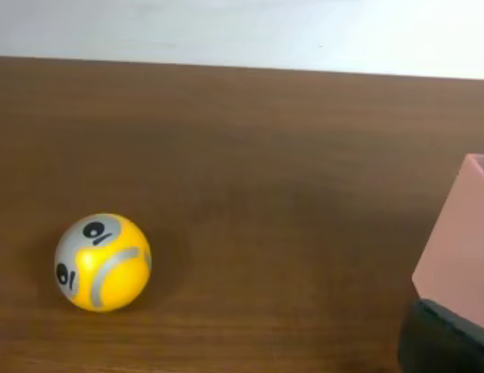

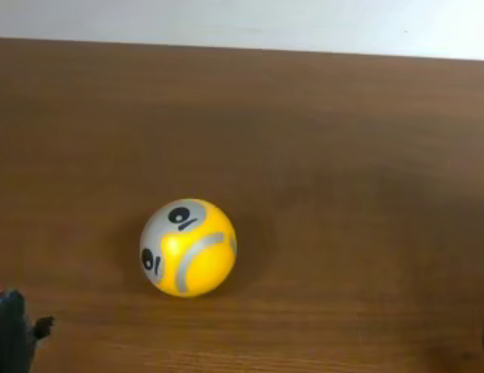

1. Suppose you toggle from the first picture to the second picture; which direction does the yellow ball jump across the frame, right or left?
Right.
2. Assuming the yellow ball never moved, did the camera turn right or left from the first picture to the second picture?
Left.
